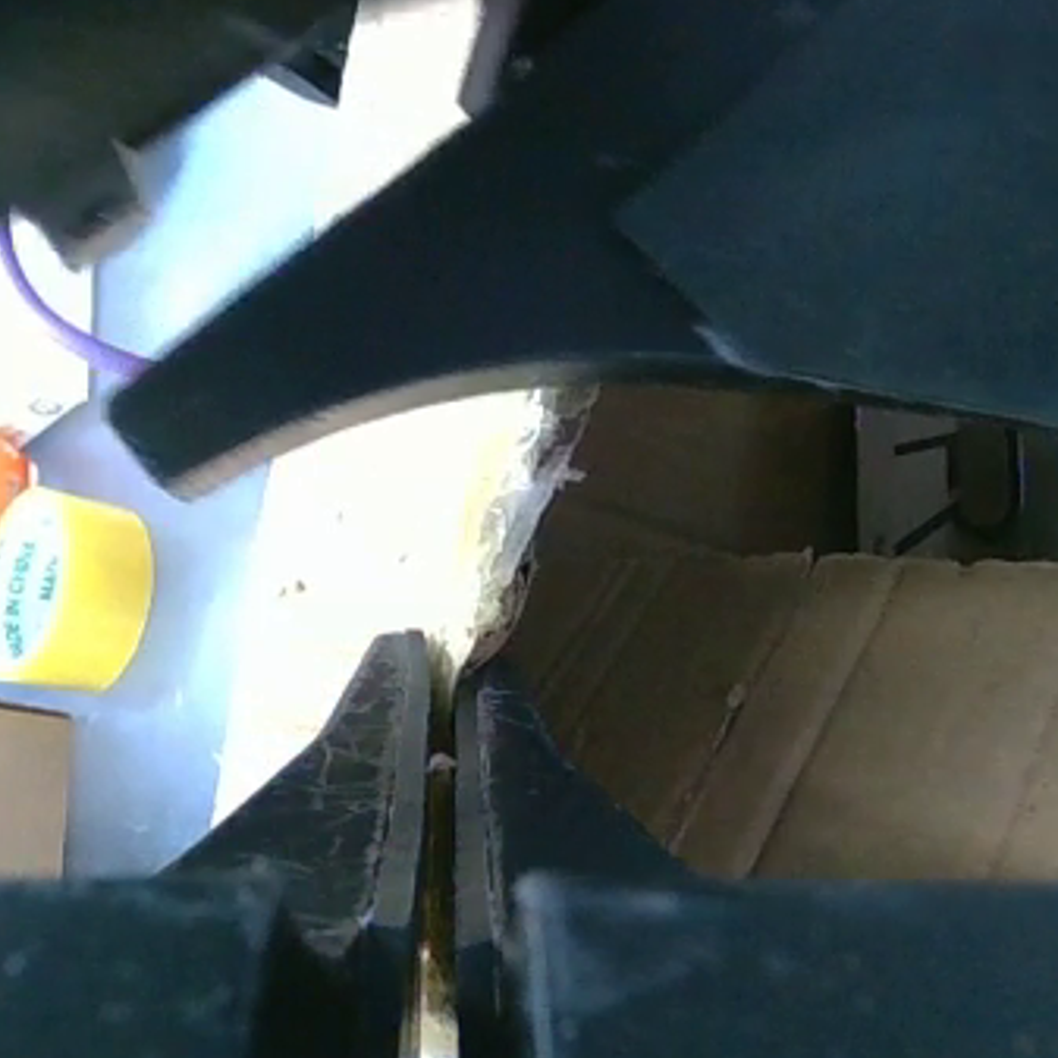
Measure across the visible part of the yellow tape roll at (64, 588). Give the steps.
Physical size ≈ 8.5 cm
Edges: (49, 684), (80, 499)
Apparent size = √((80 − 49)² + (684 − 499)²) = 188 px
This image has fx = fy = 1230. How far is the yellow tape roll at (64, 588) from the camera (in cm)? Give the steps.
Distance = focal length × physical size ÷ apparent size = 1230 × 8.5 ÷ 188 = 55.6 cm
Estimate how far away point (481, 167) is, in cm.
11.2
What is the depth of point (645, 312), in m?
0.111
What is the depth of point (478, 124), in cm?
11.3
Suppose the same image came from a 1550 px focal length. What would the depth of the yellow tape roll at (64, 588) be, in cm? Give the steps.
Distance = focal length × physical size ÷ apparent size = 1550 × 8.5 ÷ 188 = 70.1 cm
